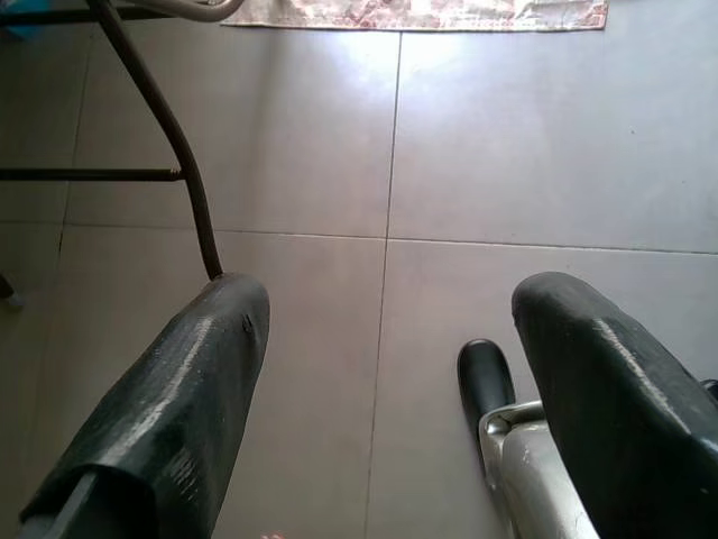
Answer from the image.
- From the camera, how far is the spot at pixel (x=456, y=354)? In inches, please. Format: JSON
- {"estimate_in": 25.8}
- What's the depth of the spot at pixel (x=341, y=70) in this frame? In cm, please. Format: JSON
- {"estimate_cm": 73.1}
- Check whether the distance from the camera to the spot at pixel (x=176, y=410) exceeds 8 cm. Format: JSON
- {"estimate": false}
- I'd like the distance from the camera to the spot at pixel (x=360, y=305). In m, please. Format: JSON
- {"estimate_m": 0.685}
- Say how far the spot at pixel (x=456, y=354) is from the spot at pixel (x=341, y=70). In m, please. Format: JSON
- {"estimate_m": 0.479}
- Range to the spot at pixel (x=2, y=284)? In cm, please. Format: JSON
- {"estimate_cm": 78.3}
